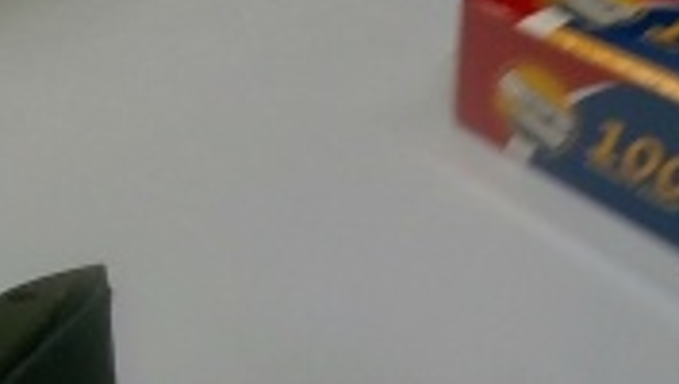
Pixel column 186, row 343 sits 0.251 meters from the camera.
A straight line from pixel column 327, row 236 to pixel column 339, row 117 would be 0.066 meters long.
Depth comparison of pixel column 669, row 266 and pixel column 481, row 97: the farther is pixel column 481, row 97.
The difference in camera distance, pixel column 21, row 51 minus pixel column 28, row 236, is 0.091 meters.
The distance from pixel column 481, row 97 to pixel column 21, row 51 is 0.211 meters.
